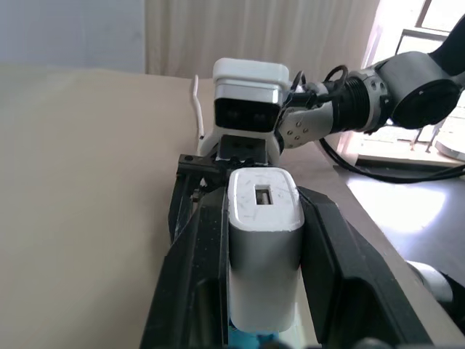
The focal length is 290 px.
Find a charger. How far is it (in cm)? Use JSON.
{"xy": [262, 268], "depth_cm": 8.3}
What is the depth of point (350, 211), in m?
0.264
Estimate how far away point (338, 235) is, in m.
0.069
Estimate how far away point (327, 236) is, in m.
0.069
